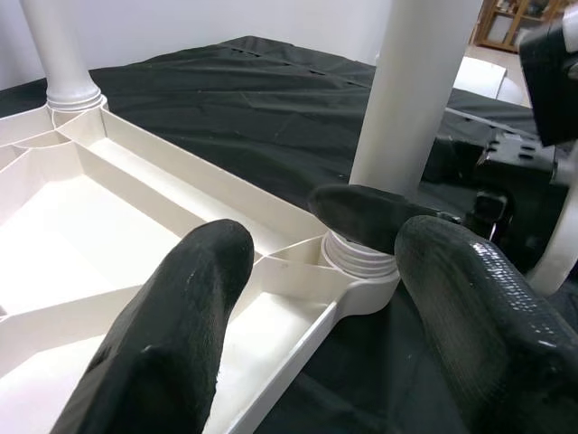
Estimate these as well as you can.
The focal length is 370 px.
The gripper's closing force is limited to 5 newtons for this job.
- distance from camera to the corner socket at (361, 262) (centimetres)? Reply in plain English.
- It's roughly 21.0 centimeters from the lens.
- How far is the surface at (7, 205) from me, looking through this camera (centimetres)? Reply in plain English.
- Roughly 27.9 centimeters.
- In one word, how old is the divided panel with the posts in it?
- Unknown
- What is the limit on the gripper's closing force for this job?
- The closing force is limited to 5 newtons.
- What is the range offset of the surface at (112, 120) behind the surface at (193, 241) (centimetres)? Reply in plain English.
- 30.5 centimeters, approximately.
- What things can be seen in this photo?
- White divided panel, white posts, black cloth, black gripper fingers, another black robotic device, wooden cabinet
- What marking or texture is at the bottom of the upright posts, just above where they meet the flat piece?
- Raised rings around the post
